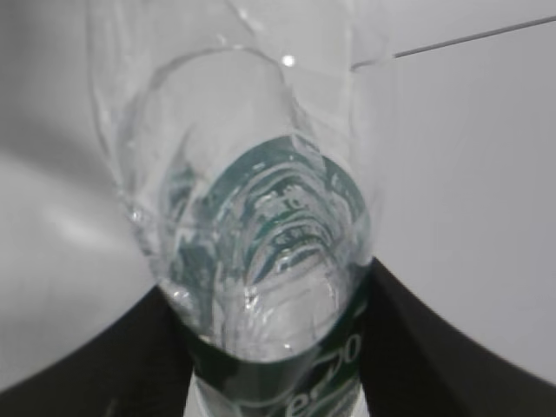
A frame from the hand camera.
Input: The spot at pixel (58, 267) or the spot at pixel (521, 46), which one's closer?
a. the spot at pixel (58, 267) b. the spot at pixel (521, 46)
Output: a
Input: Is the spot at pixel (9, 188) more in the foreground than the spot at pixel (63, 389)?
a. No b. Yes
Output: a
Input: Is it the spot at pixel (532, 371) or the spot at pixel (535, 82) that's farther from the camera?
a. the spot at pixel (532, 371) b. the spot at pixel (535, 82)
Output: b
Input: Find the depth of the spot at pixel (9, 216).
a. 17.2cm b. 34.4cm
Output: a
